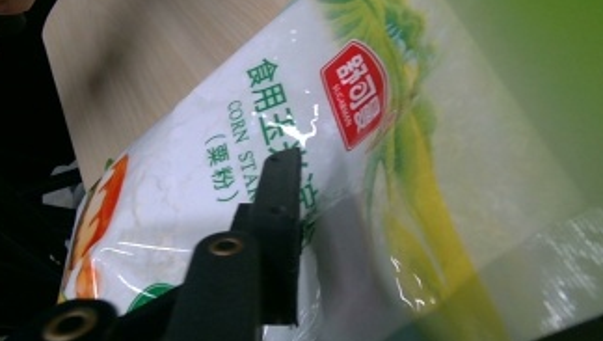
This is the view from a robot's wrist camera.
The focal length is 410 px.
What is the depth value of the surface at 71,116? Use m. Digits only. 0.308
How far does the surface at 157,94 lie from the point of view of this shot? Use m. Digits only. 0.244
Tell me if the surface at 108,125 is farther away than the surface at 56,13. Nope.
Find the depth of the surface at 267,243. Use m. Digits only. 0.076
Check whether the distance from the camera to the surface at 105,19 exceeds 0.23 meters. Yep.
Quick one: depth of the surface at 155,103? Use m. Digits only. 0.242
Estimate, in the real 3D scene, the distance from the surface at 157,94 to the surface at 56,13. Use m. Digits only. 0.248
